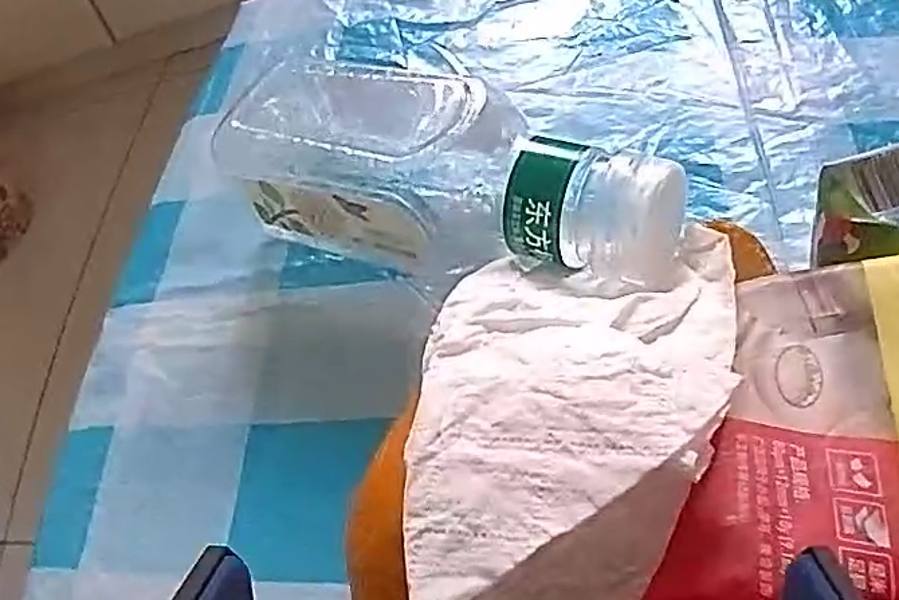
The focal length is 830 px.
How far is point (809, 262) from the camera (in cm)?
26.0
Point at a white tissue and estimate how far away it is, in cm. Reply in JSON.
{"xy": [565, 422], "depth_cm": 15.6}
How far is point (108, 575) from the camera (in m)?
0.239
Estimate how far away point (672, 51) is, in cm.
33.3
